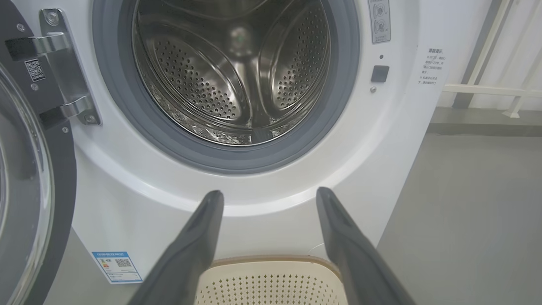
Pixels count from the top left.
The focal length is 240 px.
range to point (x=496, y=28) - 107 centimetres
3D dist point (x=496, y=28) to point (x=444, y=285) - 125 centimetres
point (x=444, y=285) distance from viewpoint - 51 centimetres
